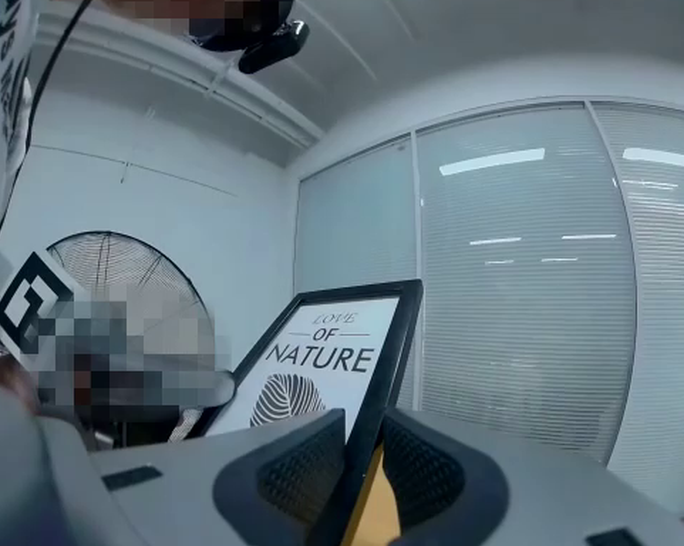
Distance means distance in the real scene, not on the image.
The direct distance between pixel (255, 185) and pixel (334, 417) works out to 214.8 cm.
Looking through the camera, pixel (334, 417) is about 9.1 cm away.
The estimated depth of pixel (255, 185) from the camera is 188.4 cm.
